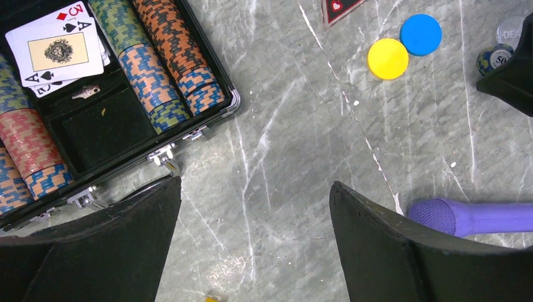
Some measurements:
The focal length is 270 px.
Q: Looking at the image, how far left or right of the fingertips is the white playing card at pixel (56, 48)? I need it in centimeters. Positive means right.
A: -22.4
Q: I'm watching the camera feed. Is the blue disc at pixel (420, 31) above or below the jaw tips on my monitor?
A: above
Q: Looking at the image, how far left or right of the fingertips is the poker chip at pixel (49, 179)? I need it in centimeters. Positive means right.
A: -21.6
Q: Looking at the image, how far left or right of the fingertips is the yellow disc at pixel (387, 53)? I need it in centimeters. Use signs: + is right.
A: +15.1
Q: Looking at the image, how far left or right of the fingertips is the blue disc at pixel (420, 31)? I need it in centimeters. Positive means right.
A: +19.2
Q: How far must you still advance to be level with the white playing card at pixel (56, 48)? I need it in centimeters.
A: 18.9
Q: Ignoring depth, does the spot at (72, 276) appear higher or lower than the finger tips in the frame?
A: lower
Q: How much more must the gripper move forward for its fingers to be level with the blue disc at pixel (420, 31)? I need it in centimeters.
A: 24.1
